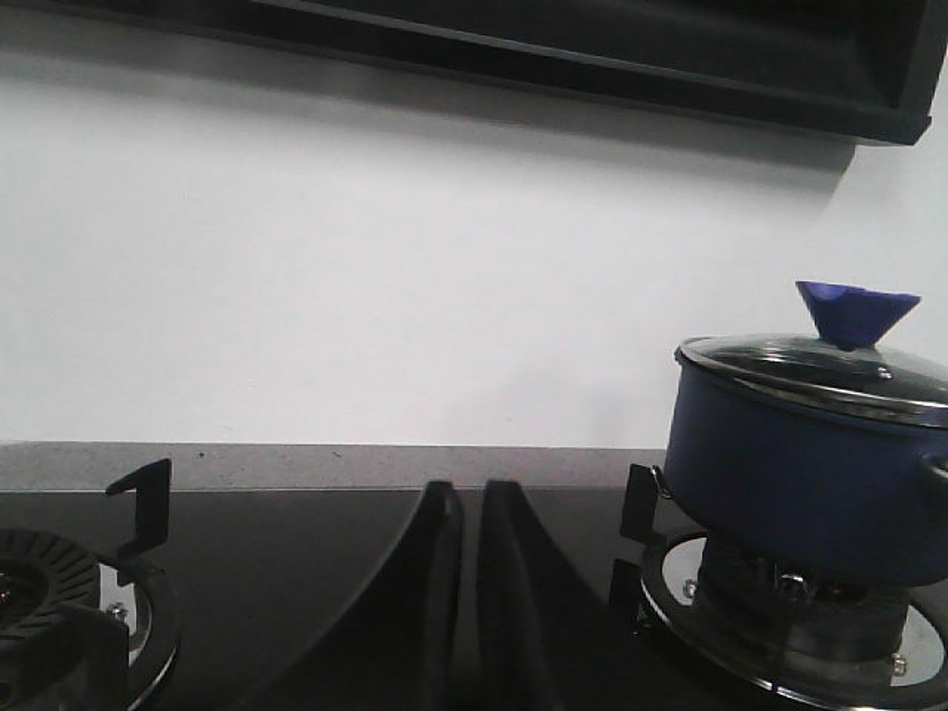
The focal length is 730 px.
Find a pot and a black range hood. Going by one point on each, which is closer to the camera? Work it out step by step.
Pot: pixel (808, 458), depth ≈ 34.2 cm
Black range hood: pixel (845, 67), depth ≈ 62.0 cm
Depths: 34.2 < 62.0
Closer: pot
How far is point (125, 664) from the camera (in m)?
0.263
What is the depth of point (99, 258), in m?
0.532
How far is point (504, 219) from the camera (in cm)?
60.4
